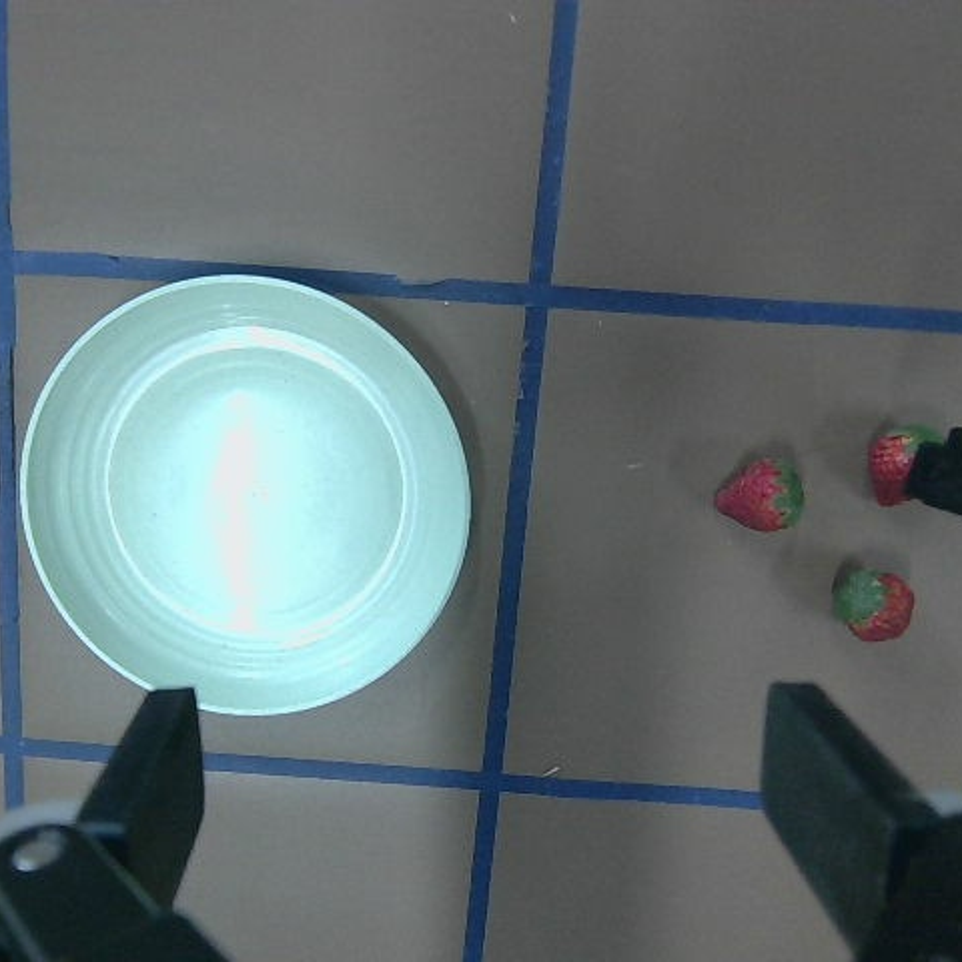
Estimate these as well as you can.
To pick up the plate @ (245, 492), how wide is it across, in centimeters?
Width-wise, the plate @ (245, 492) comes in at 19.9 cm.

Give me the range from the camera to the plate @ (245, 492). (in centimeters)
The image puts the plate @ (245, 492) at a depth of 43.0 cm.

